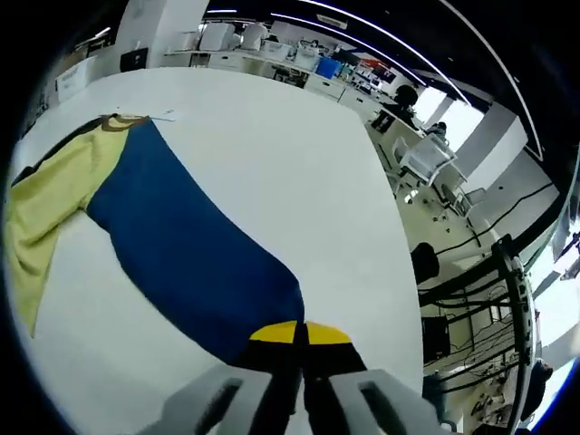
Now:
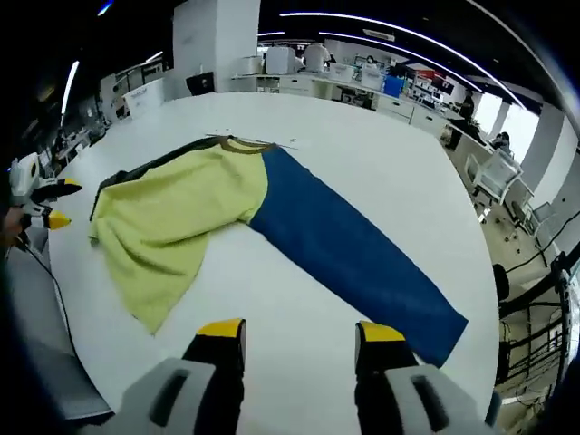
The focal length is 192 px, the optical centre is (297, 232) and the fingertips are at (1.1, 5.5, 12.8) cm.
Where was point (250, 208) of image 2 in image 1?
[88, 193]
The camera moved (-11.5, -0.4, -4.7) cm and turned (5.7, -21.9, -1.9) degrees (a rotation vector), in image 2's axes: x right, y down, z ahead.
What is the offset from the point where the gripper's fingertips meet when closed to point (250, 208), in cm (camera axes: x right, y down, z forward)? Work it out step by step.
In image 1: (88, 193)
Lens distortion: too large to triangulate
Depth: about 24.9 cm
Right of the camera: about -6.3 cm
Down from the camera: about -3.2 cm
From the fingertips = (right, down, depth) - fingertips = (-6.3, -3.2, 24.9) - (1.1, 5.5, 12.8) = (-7.4, -8.7, 12.1) cm
If I closed now, would that point be between the fingertips? no
